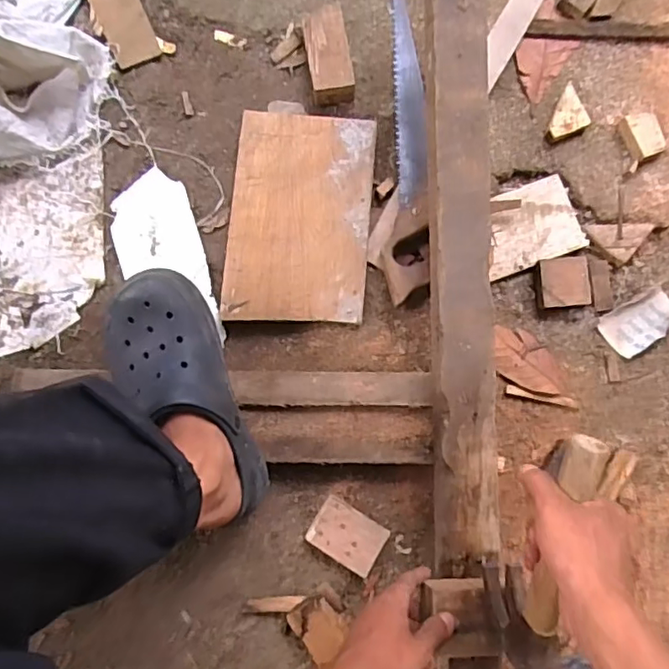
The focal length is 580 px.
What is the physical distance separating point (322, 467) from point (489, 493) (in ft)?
0.629

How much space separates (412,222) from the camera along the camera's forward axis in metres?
0.708

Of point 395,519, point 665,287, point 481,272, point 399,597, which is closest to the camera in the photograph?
point 399,597

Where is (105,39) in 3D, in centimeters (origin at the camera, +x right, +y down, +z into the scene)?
(-29.4, -37.8, 74.6)

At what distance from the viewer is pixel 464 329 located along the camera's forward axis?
1.961 ft

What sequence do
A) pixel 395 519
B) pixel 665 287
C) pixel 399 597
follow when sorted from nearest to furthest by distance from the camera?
pixel 399 597 → pixel 395 519 → pixel 665 287

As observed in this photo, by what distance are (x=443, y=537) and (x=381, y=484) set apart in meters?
0.103

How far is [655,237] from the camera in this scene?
751mm

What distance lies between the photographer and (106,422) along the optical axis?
17.26 inches

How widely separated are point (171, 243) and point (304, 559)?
40.9 centimetres

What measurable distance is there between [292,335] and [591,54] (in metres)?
0.548

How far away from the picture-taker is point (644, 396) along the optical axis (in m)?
0.705

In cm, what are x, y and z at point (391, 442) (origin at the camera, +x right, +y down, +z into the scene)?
(6.3, 11.9, 64.4)

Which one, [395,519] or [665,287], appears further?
[665,287]

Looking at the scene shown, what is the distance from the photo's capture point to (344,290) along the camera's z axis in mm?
703

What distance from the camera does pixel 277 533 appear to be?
2.188 feet

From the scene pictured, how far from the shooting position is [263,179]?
2.368 feet

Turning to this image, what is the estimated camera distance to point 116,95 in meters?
0.744

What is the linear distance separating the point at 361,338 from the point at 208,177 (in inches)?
11.10

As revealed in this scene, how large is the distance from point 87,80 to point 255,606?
26.25 inches

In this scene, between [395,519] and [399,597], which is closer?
[399,597]

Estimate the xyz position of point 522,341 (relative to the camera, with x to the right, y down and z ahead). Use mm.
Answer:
(229, 9, 708)

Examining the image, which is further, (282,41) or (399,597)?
(282,41)
